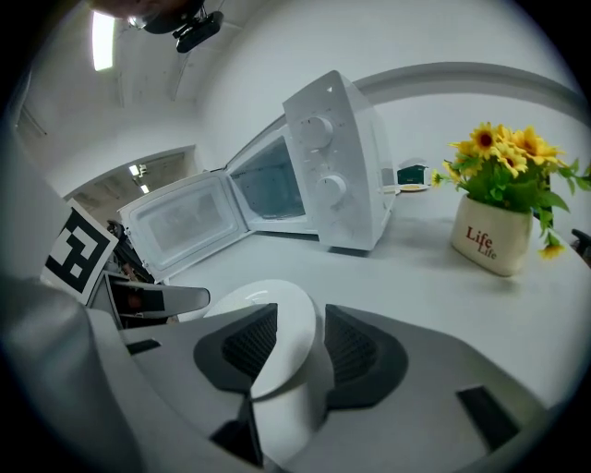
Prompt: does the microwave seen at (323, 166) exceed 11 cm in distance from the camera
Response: yes

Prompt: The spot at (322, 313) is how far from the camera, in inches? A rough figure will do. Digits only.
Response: 6

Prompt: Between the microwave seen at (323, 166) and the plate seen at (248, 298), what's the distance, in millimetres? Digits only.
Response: 212

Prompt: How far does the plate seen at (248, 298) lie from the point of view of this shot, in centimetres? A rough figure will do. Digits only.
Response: 18

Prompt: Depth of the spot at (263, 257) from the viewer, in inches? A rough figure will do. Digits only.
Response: 12

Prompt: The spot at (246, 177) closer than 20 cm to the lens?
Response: no

